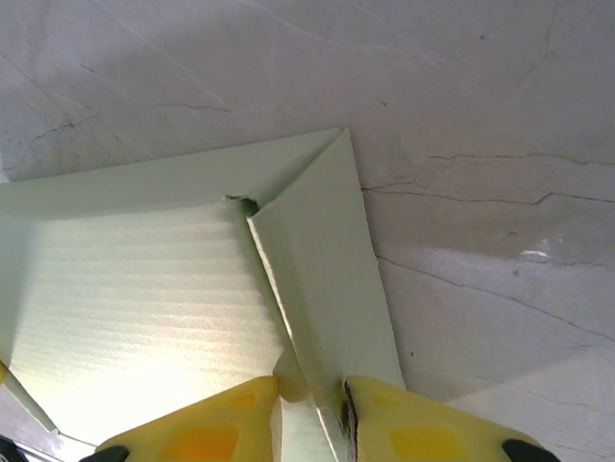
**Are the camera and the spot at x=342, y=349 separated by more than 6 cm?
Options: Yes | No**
Yes

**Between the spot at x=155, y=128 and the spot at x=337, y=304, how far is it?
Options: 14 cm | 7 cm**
7 cm

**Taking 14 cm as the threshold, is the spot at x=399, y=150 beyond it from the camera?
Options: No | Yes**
No

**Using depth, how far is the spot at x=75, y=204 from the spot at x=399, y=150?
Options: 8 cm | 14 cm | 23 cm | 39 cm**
8 cm

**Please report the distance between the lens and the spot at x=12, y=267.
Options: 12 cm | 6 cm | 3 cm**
12 cm

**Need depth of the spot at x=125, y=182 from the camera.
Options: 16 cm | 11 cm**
11 cm

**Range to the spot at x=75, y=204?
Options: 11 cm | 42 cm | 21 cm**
11 cm

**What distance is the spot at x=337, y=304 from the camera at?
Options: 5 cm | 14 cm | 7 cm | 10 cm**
10 cm

